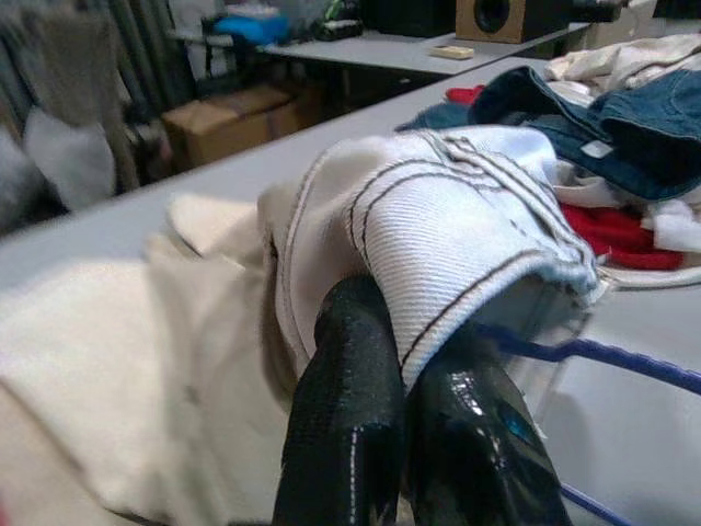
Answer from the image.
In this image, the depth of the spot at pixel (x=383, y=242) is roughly 3 in.
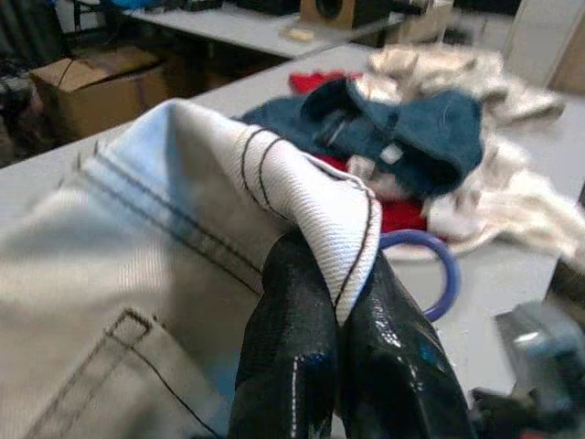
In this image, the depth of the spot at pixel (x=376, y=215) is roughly 3 in.
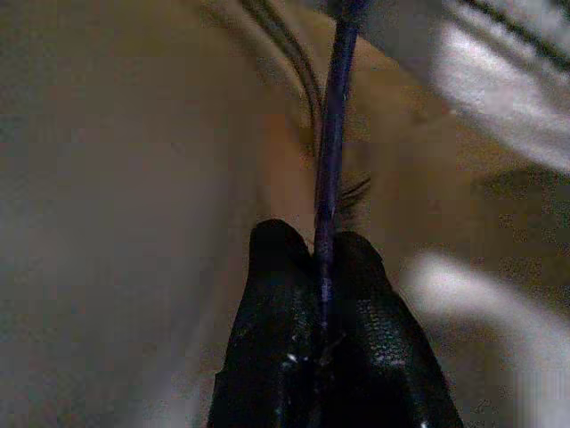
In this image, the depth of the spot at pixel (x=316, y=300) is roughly 3 in.
